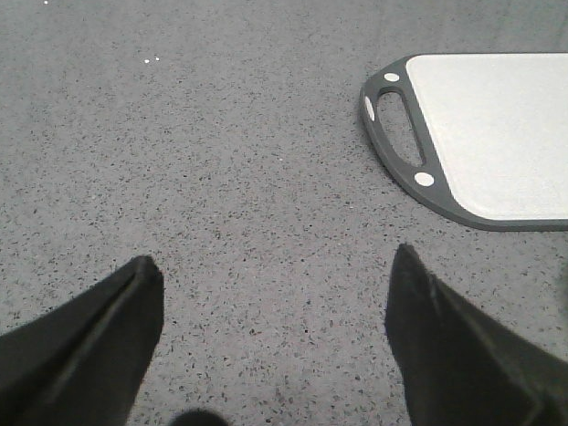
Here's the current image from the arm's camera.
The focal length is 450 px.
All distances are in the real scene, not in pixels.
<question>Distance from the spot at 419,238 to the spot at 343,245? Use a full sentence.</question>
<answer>The spot at 343,245 and the spot at 419,238 are 56 mm apart.</answer>
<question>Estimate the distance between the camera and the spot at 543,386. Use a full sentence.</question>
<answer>The spot at 543,386 appears at a camera distance of 66 mm.</answer>
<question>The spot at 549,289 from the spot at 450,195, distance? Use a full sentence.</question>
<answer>The spot at 549,289 and the spot at 450,195 are 92 mm apart.</answer>
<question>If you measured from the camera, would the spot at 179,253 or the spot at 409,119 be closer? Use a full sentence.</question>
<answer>Weighing the spot at 179,253 against the spot at 409,119 for camera distance, the nearer is the spot at 179,253.</answer>
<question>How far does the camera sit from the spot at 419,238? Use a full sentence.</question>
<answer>The spot at 419,238 lies at roughly 330 mm from the camera.</answer>
